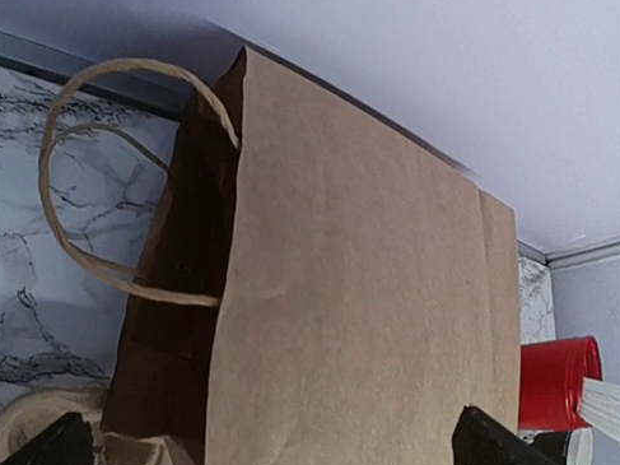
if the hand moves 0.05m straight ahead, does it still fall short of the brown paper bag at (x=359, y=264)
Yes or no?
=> yes
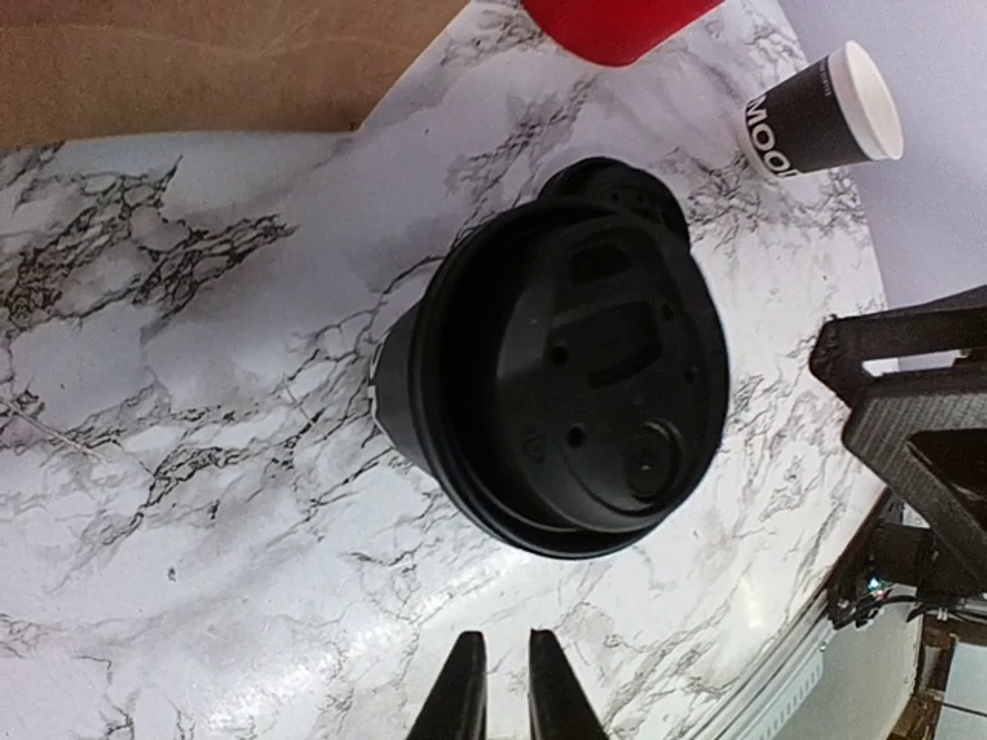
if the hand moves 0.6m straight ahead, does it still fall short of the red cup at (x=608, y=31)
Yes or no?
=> no
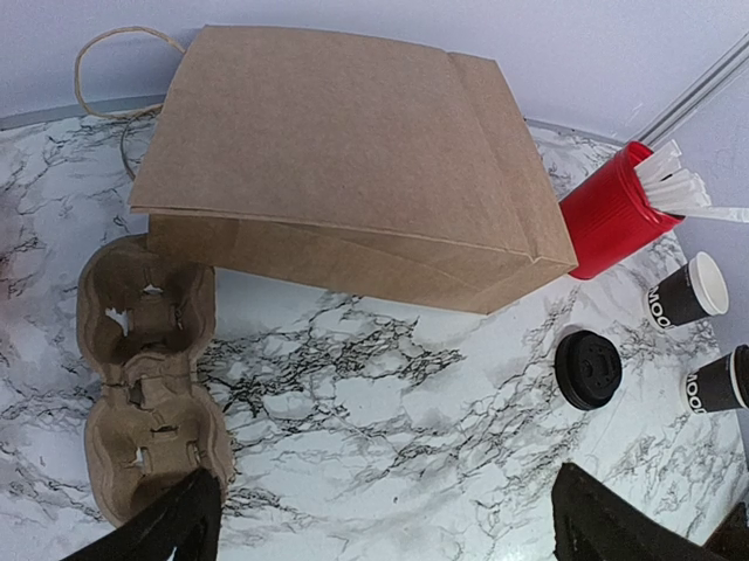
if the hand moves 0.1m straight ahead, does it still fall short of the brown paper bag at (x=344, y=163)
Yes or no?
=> yes
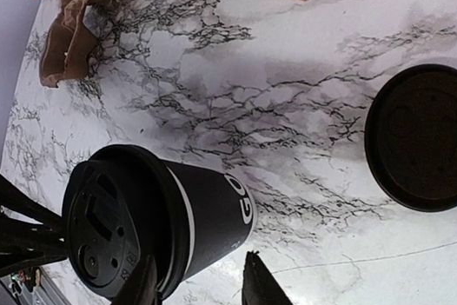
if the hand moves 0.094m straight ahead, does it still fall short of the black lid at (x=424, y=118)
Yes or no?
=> no
